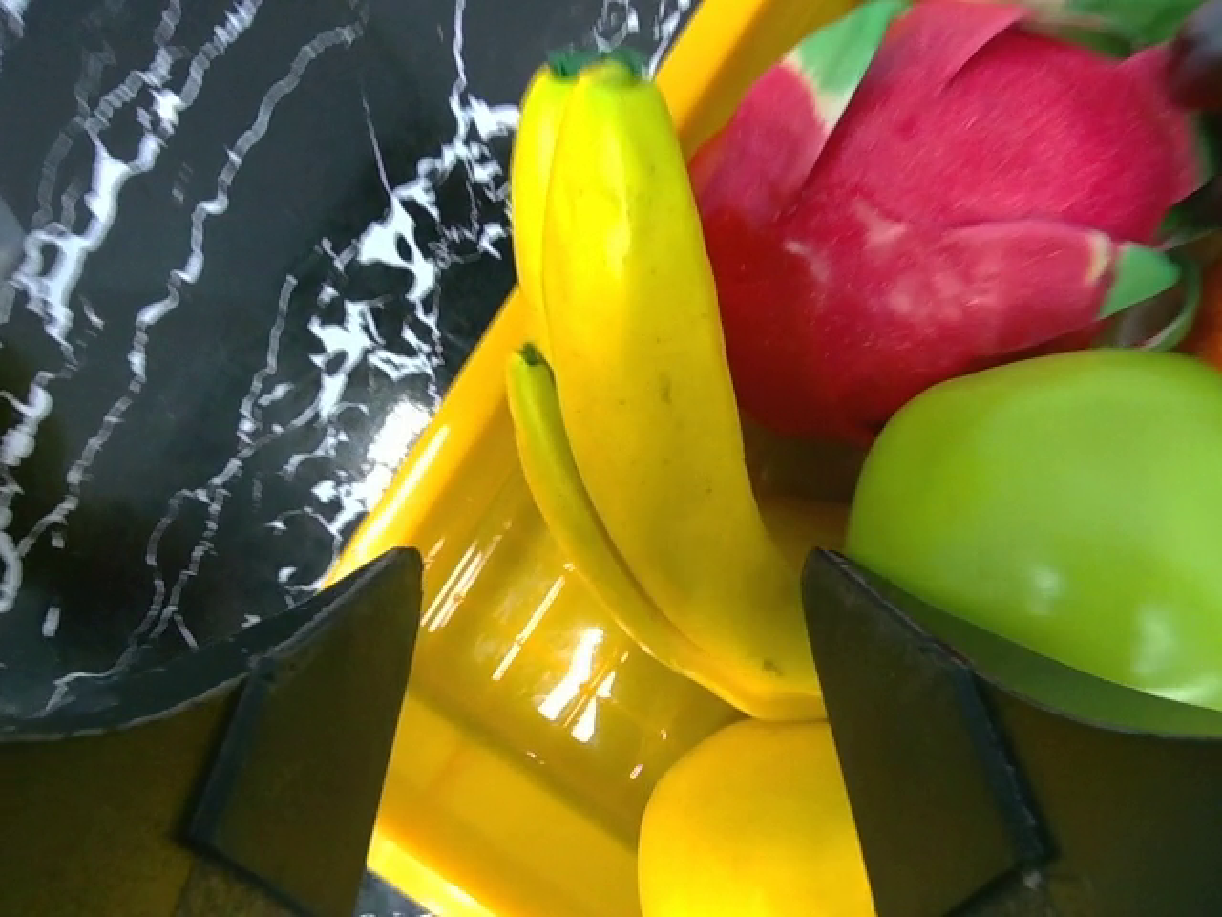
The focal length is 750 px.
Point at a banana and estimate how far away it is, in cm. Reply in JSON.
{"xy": [634, 323], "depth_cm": 10.8}
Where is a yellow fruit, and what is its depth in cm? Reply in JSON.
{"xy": [749, 835], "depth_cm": 17.1}
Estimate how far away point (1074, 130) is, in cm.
13.6
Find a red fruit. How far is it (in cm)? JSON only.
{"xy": [948, 234], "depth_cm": 13.6}
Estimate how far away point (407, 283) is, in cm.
23.9
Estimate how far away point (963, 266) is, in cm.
13.6
